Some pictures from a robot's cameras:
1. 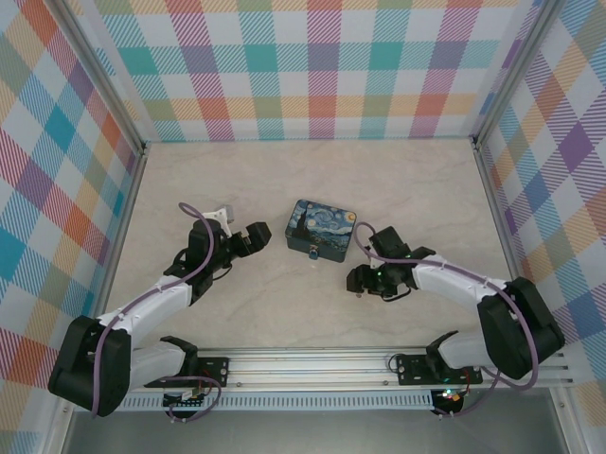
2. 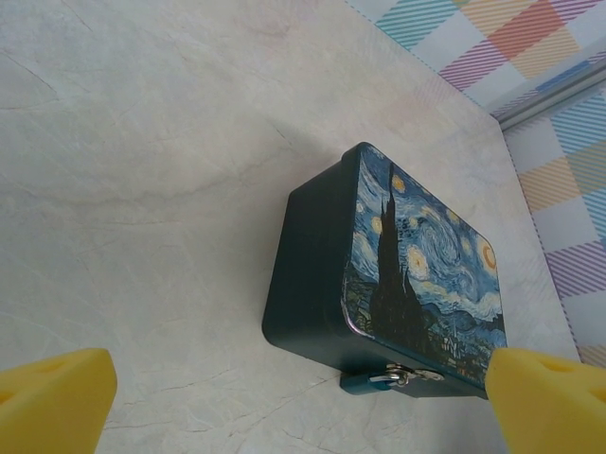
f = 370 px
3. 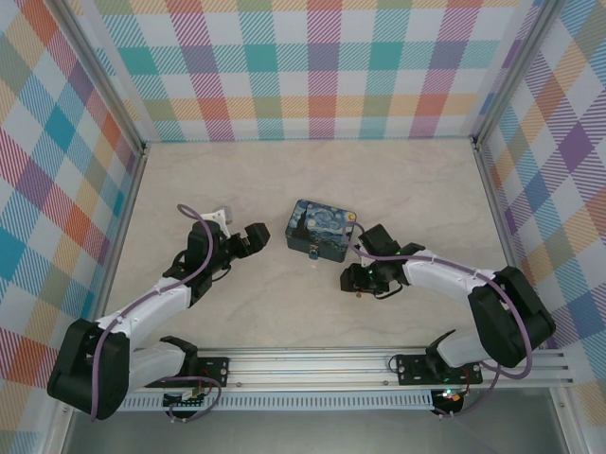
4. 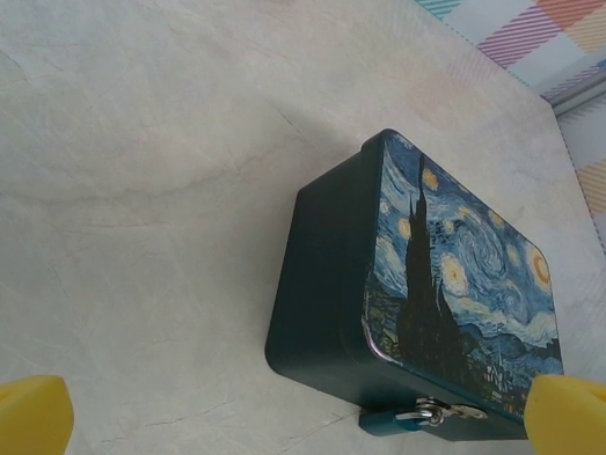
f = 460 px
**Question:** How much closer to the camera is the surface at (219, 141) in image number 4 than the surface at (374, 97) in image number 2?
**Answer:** 174 mm

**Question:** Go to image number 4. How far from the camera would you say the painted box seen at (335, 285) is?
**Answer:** roughly 213 mm

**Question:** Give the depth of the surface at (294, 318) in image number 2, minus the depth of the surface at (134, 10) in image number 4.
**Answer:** -51 mm

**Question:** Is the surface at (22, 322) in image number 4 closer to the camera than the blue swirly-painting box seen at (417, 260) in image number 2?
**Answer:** yes

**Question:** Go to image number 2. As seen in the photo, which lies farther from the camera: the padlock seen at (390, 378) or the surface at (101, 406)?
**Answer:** the padlock seen at (390, 378)

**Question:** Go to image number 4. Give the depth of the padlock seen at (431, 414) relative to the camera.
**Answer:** roughly 238 mm

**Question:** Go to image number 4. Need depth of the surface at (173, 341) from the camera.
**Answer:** roughly 207 mm

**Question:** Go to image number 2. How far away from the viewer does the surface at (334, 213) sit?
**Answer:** roughly 222 mm

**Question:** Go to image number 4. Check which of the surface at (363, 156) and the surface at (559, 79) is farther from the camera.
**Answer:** the surface at (559, 79)

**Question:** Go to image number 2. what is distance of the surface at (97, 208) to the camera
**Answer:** roughly 194 mm

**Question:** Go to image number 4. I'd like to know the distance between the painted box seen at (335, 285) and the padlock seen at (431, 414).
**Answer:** roughly 92 mm

